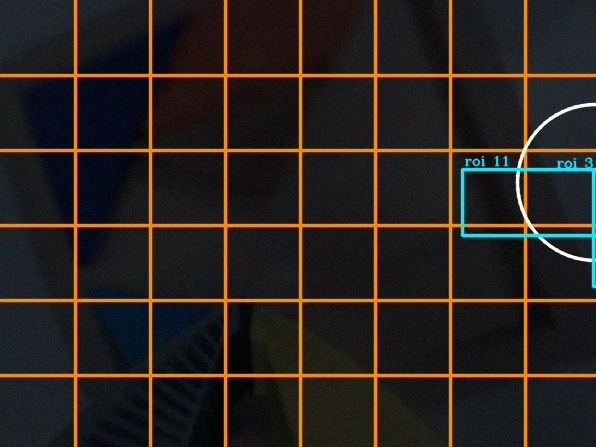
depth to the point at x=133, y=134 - 5 inches
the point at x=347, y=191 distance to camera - 5 inches
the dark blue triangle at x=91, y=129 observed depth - 5 inches
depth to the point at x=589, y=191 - 5 inches
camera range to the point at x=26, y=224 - 6 inches
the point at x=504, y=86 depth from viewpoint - 5 inches
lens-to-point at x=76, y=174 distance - 5 inches
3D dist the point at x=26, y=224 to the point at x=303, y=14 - 3 inches
